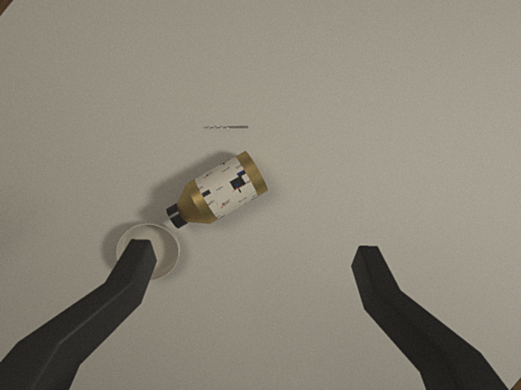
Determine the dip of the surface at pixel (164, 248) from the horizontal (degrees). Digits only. 0
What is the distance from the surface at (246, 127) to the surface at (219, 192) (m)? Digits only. 0.106
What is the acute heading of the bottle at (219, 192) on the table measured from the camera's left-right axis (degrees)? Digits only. 29
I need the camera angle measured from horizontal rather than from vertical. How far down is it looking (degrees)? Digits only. 77
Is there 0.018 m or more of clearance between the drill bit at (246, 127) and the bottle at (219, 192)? Yes
